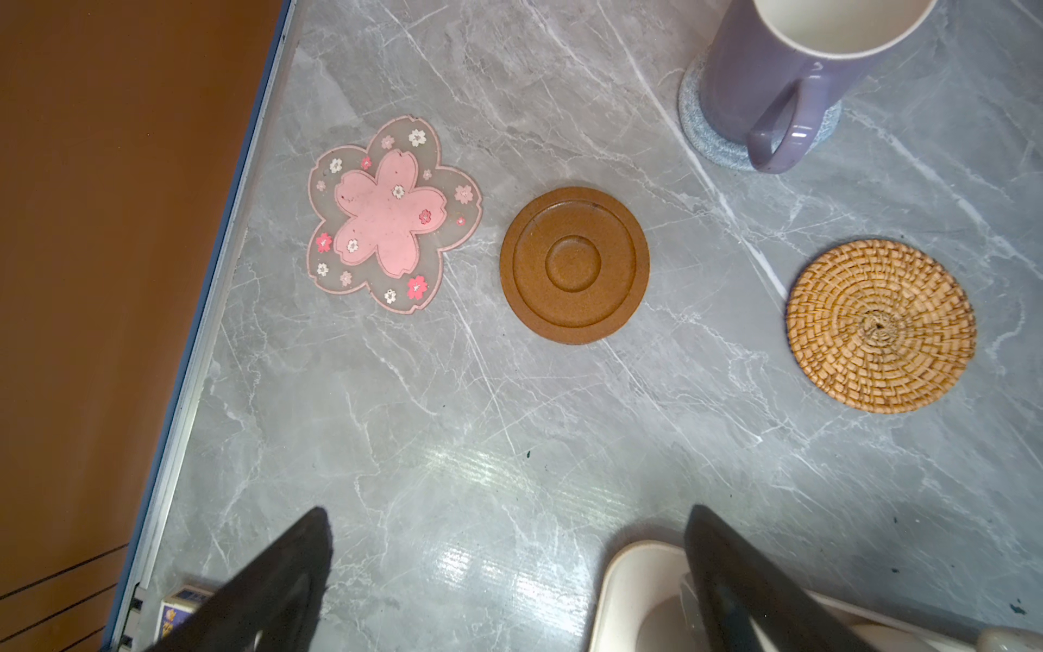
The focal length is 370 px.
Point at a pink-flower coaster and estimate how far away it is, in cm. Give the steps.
Position in the image: (392, 215)
Edge pixels: (334, 293), (435, 132)
Apparent span = √((435 - 334)² + (293 - 132)²) = 190 px
Actual span ≈ 15.0 cm
Depth = focal length · actual span / apparent span = 370 · 15.0 / 190 = 29.2 cm
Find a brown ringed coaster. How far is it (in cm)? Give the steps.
Position in the image: (574, 265)
Edge pixels: (575, 187), (575, 343)
Apparent span = 343 - 187 = 156 px
Actual span ≈ 10.9 cm
Depth = focal length · actual span / apparent span = 370 · 10.9 / 156 = 25.9 cm
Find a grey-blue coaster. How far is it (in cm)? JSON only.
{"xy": [712, 140], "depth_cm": 26.8}
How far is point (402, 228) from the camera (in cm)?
29.9
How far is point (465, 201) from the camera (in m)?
0.293
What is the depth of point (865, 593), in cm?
23.2
